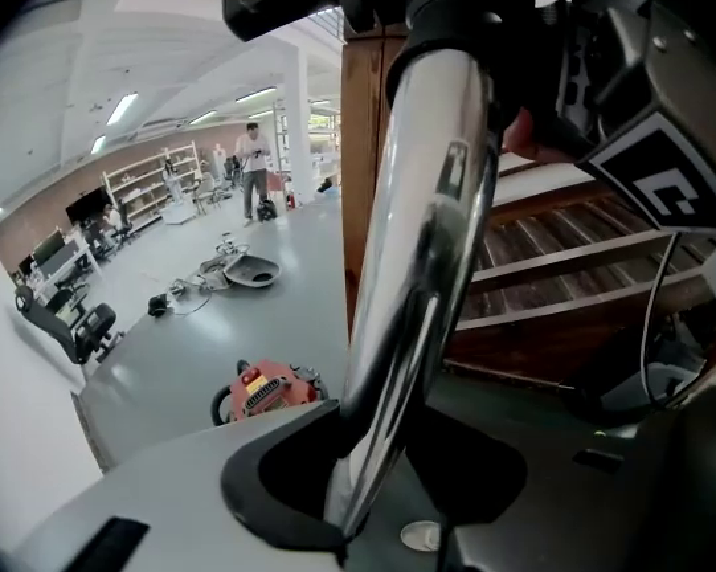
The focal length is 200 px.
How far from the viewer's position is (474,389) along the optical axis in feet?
2.707

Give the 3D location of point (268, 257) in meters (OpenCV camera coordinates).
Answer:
(-0.867, -0.281, 1.859)

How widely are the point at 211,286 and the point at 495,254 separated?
2.067 metres

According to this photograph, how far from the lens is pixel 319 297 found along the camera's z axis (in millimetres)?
1383

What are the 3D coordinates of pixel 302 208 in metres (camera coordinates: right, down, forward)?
(-0.868, -1.211, 3.009)

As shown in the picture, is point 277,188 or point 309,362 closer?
point 309,362

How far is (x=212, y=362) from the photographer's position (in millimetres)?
974

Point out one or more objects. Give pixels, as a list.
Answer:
- chrome vacuum wand [422, 225]

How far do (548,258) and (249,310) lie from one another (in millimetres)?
1561

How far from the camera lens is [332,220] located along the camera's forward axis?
2.510m

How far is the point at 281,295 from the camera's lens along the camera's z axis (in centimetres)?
140.5

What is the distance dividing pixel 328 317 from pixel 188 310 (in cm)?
114.0

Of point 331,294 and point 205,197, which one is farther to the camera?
point 205,197

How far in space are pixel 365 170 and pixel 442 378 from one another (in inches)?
37.91

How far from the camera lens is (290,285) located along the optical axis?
149.8cm

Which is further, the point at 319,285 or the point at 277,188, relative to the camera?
the point at 277,188

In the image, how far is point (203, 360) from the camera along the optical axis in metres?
0.977

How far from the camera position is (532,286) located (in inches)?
29.14
